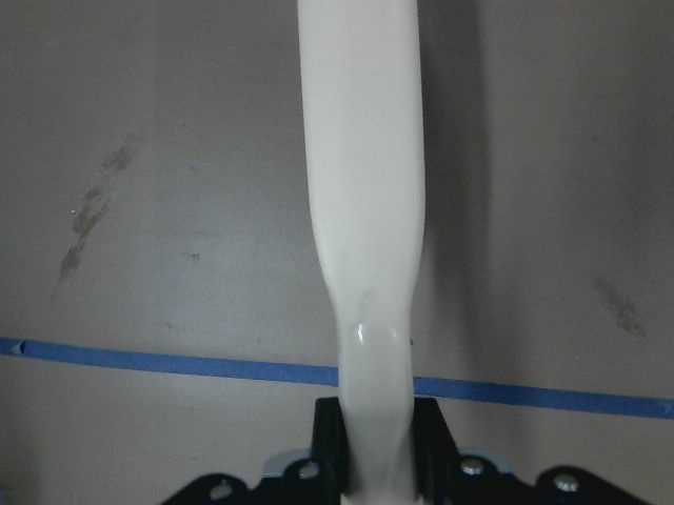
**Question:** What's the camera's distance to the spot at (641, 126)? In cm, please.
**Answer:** ~21.9 cm

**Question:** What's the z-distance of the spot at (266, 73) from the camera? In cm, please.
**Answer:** ~23.7 cm

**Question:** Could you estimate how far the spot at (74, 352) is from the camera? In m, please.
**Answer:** ~0.261 m

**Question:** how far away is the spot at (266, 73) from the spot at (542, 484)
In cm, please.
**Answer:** ~20.5 cm

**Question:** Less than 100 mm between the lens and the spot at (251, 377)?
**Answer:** no

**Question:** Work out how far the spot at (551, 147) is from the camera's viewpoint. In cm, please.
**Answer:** ~22.4 cm

